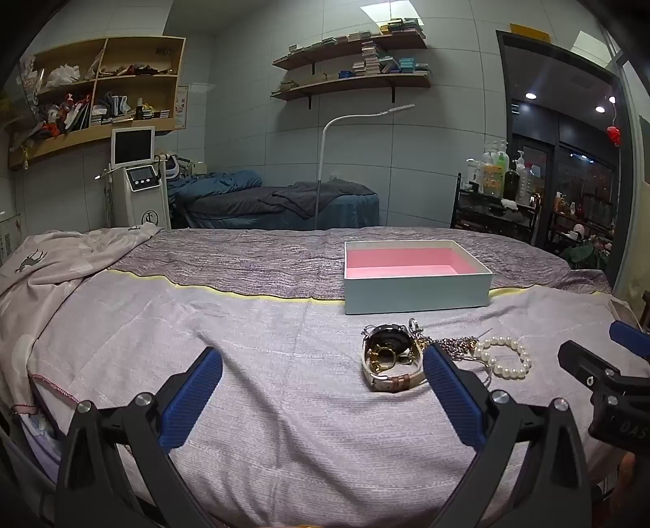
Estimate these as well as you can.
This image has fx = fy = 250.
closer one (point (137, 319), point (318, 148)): point (137, 319)
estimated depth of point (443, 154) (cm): 126.6
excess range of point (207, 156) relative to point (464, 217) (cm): 175.0
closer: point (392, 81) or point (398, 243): point (398, 243)
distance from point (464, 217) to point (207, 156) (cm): 294.2
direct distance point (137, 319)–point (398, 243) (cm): 43.4
